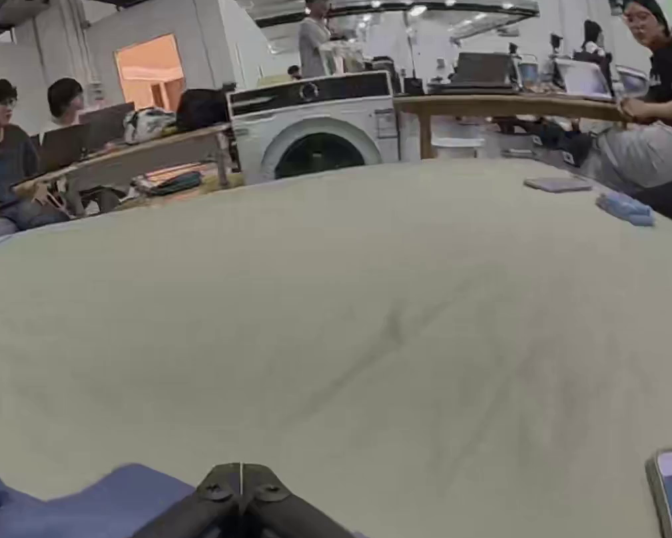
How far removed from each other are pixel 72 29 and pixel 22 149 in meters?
4.959

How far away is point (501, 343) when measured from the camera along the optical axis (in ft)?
0.966

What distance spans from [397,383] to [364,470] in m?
0.077

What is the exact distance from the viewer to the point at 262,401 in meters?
0.252

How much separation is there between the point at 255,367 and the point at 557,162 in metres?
4.381

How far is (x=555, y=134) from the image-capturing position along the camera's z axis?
4238mm

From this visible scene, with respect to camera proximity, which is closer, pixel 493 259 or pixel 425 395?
pixel 425 395

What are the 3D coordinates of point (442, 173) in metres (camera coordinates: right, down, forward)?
(0.262, -0.226, 0.887)

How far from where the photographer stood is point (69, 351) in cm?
31.5

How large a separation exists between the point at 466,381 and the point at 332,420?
102 millimetres

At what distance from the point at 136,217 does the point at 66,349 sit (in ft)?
2.034

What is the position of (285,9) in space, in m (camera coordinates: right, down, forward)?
(-0.715, -5.425, 6.747)

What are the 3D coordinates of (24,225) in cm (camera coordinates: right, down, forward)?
(-149.4, -25.7, 140.5)

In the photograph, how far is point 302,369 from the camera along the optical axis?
0.926 feet

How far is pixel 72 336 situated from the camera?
13.45 inches

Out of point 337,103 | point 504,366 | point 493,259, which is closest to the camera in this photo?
point 504,366

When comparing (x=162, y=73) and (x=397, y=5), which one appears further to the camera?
(x=397, y=5)

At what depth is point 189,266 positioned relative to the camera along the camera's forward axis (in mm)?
496

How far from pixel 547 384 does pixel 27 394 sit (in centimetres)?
43.6

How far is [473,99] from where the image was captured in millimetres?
1244

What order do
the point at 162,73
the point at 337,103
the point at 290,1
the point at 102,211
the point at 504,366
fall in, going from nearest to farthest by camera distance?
1. the point at 504,366
2. the point at 337,103
3. the point at 102,211
4. the point at 162,73
5. the point at 290,1

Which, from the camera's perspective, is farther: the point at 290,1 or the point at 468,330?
the point at 290,1

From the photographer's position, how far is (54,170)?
4.227ft
